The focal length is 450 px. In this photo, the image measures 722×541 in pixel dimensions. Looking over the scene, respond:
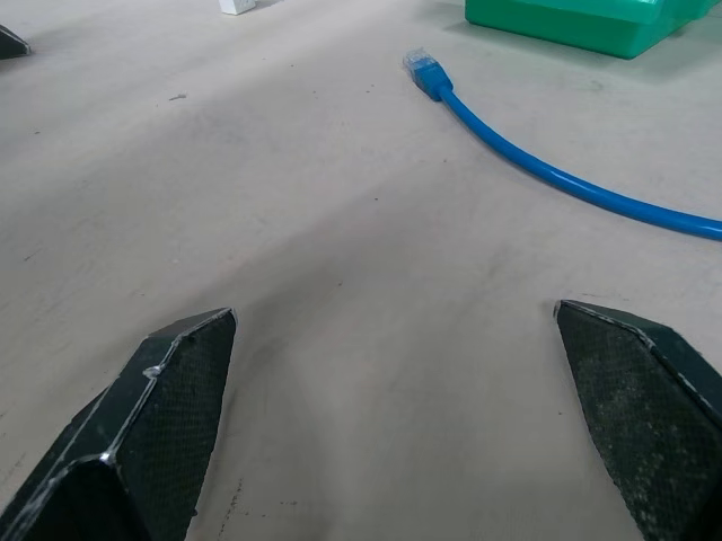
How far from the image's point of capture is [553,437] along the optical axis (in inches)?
3.50

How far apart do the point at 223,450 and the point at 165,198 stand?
0.320 feet

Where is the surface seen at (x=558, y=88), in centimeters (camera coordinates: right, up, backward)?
(8.2, 7.4, -17.9)

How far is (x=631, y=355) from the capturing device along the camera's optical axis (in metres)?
0.073

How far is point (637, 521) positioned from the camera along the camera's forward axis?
70 millimetres

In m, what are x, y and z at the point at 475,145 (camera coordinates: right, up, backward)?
(0.042, 0.044, -0.158)

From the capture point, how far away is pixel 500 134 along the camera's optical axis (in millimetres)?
161

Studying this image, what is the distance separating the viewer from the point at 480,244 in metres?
0.125

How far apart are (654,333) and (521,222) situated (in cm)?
6.1

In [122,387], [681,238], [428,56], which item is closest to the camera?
[122,387]

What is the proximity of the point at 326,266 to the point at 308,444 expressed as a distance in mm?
49

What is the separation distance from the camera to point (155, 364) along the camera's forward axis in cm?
6.9

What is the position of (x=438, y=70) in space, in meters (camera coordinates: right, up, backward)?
(0.034, 0.083, -0.183)

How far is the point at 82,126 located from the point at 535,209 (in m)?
0.202

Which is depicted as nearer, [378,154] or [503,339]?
[503,339]

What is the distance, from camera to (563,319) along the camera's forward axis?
9.8cm

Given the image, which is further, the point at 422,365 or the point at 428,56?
the point at 428,56

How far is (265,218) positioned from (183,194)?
3.7 cm

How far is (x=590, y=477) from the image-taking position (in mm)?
84

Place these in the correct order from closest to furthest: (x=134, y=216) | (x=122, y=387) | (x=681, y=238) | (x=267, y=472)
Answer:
(x=122, y=387), (x=267, y=472), (x=681, y=238), (x=134, y=216)

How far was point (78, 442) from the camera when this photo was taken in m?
0.058

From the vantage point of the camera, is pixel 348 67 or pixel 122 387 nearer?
pixel 122 387

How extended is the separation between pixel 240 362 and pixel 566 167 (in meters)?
0.116
